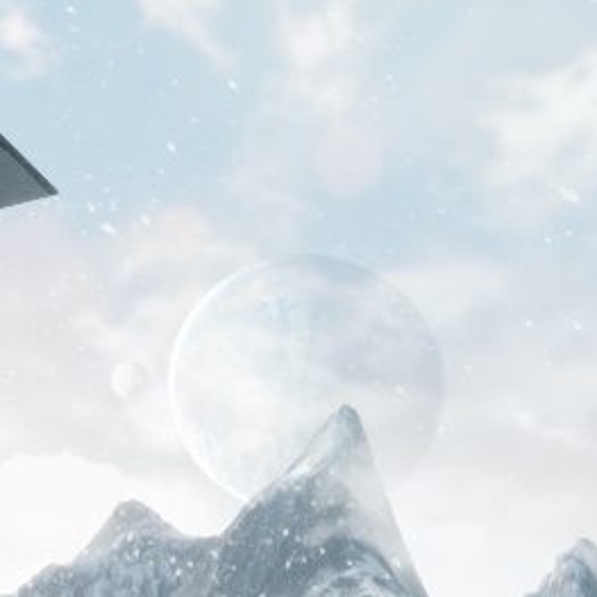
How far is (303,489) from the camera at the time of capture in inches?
2907

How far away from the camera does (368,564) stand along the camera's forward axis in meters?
61.6

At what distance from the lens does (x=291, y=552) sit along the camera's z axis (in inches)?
2623

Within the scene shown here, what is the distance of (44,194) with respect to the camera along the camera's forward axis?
44.2 inches

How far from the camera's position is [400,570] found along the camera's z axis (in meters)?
70.2

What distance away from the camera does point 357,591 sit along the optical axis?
56.0m

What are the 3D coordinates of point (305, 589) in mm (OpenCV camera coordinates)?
(163, 21597, 59266)

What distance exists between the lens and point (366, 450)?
79.0m

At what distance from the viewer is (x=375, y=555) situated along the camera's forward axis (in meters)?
64.1

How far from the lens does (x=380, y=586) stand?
187 feet
